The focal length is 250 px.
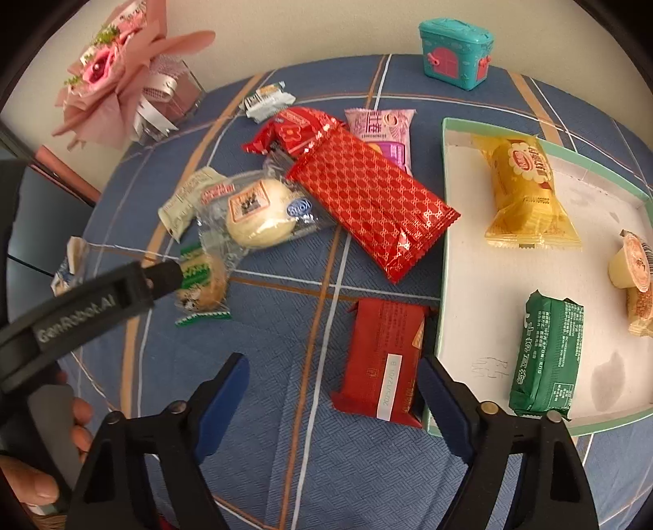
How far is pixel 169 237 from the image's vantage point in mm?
238

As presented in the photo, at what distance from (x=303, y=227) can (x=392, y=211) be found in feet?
0.219

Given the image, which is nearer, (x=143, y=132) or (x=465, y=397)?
(x=465, y=397)

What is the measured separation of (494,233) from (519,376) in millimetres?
91

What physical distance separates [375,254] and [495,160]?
11.9cm

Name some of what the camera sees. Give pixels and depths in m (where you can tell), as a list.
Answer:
- dark red packet (384, 359): 0.131 m
- teal toy box (455, 53)
- white tray (475, 272): 0.150 m
- yellow packet (527, 196): 0.107 m
- green packet (547, 359)
- jelly cup (629, 265)

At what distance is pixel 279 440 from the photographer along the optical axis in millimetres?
152

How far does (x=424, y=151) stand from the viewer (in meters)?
0.185

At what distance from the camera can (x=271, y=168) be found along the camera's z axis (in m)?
0.173

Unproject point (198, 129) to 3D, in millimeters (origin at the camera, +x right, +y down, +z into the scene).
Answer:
(-213, -252, 303)

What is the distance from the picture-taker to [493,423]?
0.189 ft

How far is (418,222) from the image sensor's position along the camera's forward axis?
139mm

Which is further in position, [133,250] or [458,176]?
[133,250]

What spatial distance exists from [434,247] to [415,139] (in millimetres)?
109

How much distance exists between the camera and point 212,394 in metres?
0.074

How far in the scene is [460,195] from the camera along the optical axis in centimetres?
16.5

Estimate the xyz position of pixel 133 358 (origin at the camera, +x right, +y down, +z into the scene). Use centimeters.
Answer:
(-22.2, 8.0, 20.9)

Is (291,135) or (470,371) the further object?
(291,135)
